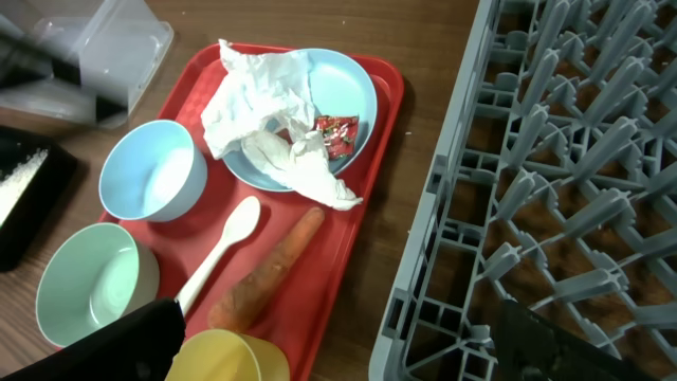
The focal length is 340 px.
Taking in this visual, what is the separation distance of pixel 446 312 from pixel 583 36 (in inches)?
11.63

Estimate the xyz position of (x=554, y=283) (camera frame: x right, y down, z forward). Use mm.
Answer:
(170, 72, 264)

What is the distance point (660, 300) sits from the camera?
258mm

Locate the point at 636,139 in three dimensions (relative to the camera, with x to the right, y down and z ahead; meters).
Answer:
(0.257, -0.043, 0.290)

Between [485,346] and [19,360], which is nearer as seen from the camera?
[485,346]

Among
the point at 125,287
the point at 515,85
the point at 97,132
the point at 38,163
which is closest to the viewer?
the point at 515,85

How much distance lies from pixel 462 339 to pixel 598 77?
0.265 metres

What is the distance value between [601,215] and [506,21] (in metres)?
0.248

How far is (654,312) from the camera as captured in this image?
23.0 cm

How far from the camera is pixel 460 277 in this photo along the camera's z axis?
0.291 metres

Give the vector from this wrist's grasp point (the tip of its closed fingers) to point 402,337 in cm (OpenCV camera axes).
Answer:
(5.2, 7.9, 17.0)

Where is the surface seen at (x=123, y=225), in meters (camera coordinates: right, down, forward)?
(-0.250, 0.043, 0.401)

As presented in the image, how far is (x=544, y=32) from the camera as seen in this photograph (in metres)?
0.302

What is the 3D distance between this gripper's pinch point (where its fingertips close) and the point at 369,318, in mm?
219

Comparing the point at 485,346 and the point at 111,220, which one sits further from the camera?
the point at 111,220

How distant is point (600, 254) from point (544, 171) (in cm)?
8.1

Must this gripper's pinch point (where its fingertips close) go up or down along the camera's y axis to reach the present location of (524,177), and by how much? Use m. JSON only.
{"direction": "up", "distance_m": 0.043}

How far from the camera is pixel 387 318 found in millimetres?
206

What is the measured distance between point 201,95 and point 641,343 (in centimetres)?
50.8

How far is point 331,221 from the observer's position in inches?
13.29

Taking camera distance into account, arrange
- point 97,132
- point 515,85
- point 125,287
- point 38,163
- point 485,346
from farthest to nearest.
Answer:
point 97,132 → point 38,163 → point 125,287 → point 515,85 → point 485,346

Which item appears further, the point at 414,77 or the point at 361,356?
the point at 414,77

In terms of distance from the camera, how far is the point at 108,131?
0.473 m

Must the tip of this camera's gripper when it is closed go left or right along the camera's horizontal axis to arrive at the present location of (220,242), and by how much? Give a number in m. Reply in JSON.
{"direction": "left", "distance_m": 0.116}

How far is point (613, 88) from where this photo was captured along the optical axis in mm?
260

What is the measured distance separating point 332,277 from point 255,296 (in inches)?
2.76

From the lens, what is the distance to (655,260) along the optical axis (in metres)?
0.258
